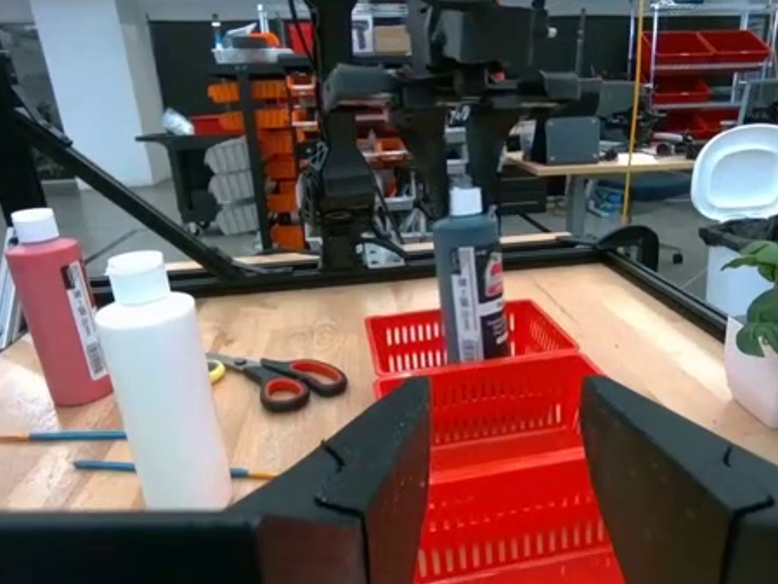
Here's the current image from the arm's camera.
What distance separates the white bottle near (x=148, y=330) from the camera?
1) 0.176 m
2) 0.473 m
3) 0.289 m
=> 3) 0.289 m
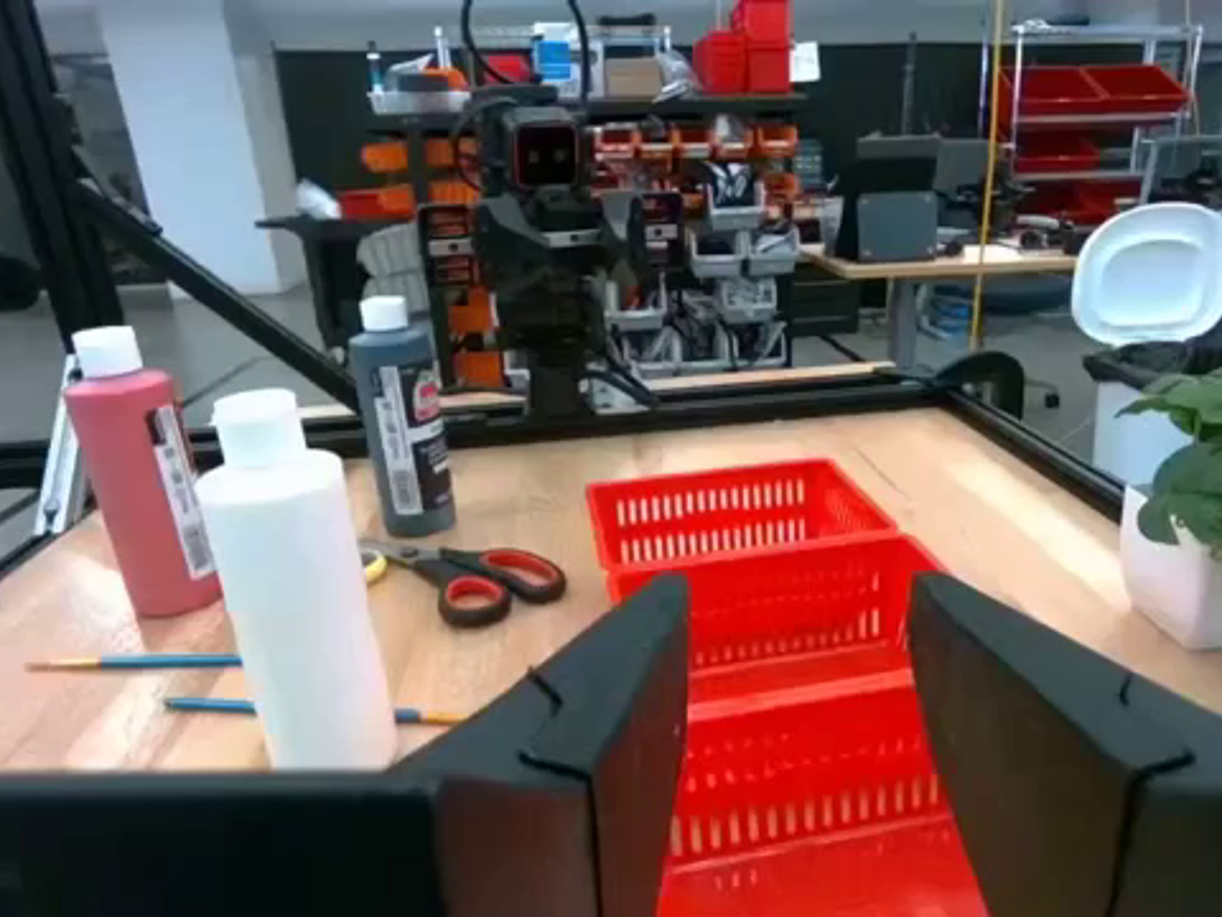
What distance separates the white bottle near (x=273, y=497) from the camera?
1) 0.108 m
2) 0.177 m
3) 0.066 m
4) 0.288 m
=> 4) 0.288 m
